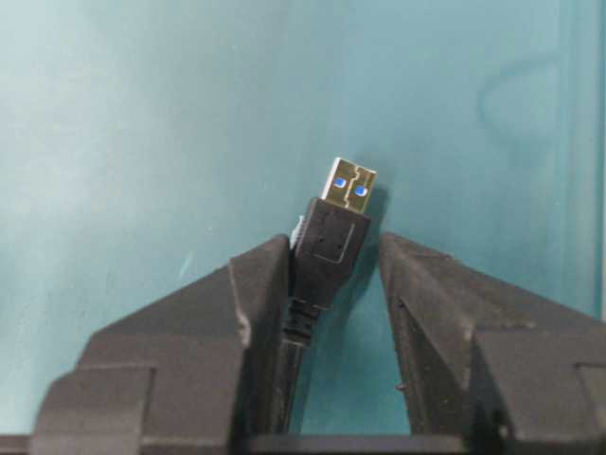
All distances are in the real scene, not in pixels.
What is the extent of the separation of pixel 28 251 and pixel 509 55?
0.131 m

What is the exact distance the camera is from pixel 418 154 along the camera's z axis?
15.6 cm

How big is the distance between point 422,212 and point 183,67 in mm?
71

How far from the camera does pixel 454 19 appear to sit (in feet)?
0.518

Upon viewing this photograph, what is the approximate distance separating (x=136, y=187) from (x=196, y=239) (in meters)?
0.020

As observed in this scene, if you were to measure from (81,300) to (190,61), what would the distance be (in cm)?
6.6

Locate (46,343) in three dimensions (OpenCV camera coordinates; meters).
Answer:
(-0.062, 0.026, 0.150)

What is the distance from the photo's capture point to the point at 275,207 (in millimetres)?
152

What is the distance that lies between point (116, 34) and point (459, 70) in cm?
8.8

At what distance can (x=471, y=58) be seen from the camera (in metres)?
0.157

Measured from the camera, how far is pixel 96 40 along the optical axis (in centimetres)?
15.7

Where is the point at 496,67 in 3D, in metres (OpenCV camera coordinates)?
(0.050, -0.043, 0.157)

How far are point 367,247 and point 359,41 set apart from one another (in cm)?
5.4

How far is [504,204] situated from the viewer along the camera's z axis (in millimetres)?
154

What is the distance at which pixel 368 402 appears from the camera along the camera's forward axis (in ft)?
0.495

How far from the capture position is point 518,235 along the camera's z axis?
15.3cm

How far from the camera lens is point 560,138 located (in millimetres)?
154

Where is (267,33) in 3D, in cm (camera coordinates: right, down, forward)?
(-0.8, -5.2, 15.7)
